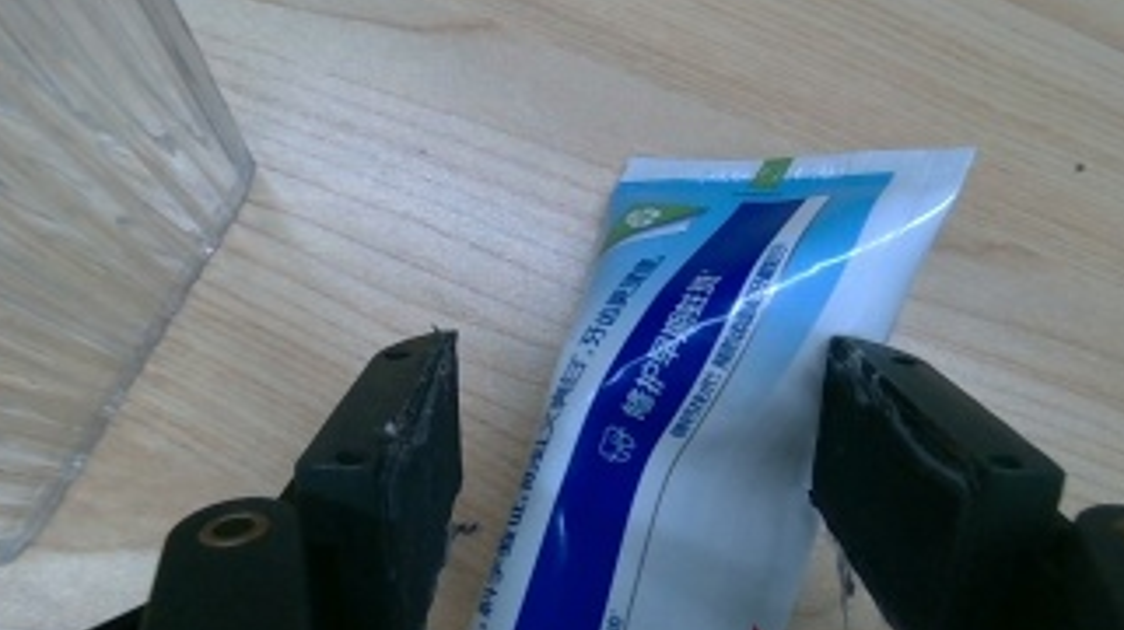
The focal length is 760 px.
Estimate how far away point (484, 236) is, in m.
0.14
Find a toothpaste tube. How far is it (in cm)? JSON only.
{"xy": [761, 253], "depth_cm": 10.3}
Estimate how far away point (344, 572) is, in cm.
7.1
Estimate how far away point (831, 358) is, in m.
0.09
